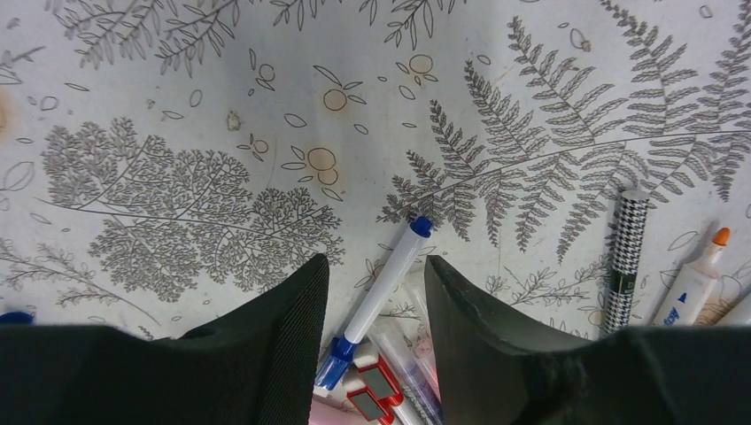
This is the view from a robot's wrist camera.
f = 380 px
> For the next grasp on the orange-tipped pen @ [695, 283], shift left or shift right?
I'd say right.
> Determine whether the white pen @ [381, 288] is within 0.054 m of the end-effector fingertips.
yes
